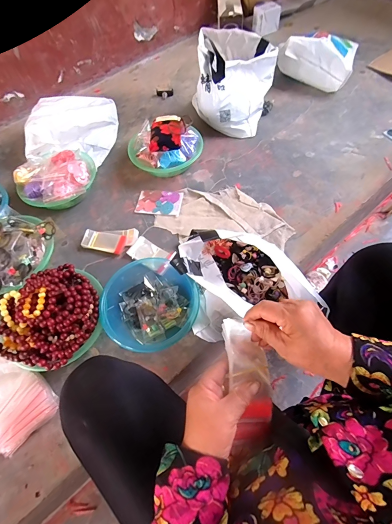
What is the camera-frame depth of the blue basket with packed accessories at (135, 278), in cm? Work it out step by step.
Opposite edges: (99, 305), (200, 305)
Physical span across the view ≈ 24.2 cm
Span in pixels = 200 − 99 = 101 px
Focal length ≈ 290 px
Depth = focal length × physical span ÷ span in pixels = 290 × 24.2 ÷ 101 = 69.5 cm
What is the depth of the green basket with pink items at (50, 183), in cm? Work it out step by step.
Opposite edges: (13, 177), (95, 177)
Physical span across the view ≈ 25.7 cm
Span in pixels = 95 − 13 = 82 px
Depth = focal length × physical span ÷ span in pixels = 290 × 25.7 ÷ 82 = 90.9 cm
